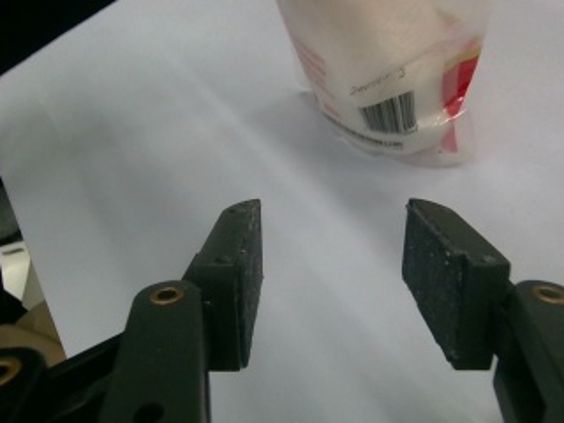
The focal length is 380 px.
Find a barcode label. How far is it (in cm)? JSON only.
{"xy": [388, 117], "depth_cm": 17.1}
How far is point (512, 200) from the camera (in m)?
0.189
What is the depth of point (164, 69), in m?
0.311
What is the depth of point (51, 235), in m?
0.259
